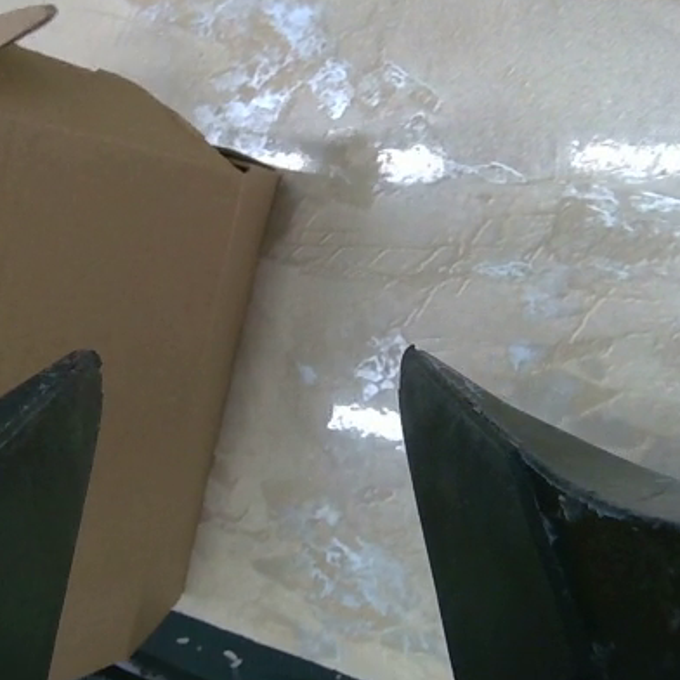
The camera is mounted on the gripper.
* **the cardboard @ 40,212 lateral displacement:** Left: 50 mm.
* **range to the cardboard @ 40,212:** 165 mm.
